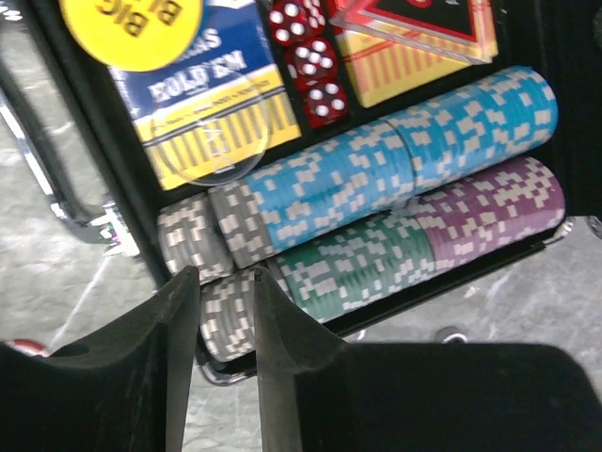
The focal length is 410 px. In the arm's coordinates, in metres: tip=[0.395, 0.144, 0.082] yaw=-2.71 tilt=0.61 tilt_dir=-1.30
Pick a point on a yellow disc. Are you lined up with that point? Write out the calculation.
Yellow disc: pixel (131, 28)
Where the gripper would land if lowered straight down: (220, 251)
Offset right in the picture ≈ -0.032 m
Offset up in the picture ≈ 0.088 m
Picture right, in the arm's axes = (cos(yaw), sin(yaw)) = (cos(-2.71), sin(-2.71)) = (-0.908, -0.418)
Picture up, in the arm's axes = (-sin(yaw), cos(yaw)) = (0.418, -0.908)
Move = offset right × picture right + offset up × picture up = -0.032 × (-0.908, -0.418) + 0.088 × (0.418, -0.908) = (0.066, -0.067) m
Goal = tip + move = (0.395, 0.144) + (0.066, -0.067) = (0.461, 0.077) m
Length of the move = √(0.066² + (-0.067)²) = 0.094 m
Lined up (within 0.02 m)? 0.094 ≥ 0.02, so no
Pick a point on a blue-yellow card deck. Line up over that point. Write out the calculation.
Blue-yellow card deck: pixel (212, 85)
Where the gripper would land if lowered straight down: (220, 251)
Offset right in the picture ≈ -0.001 m
Offset up in the picture ≈ 0.069 m
Picture right, in the arm's axes = (cos(yaw), sin(yaw)) = (cos(-2.71), sin(-2.71)) = (-0.908, -0.418)
Picture up, in the arm's axes = (-sin(yaw), cos(yaw)) = (0.418, -0.908)
Move = offset right × picture right + offset up × picture up = -0.001 × (-0.908, -0.418) + 0.069 × (0.418, -0.908) = (0.030, -0.062) m
Goal = tip + move = (0.395, 0.144) + (0.030, -0.062) = (0.425, 0.082) m
Length of the move = √(0.030² + (-0.062)²) = 0.069 m
Already lined up (within 0.02 m)? 0.069 ≥ 0.02, so no
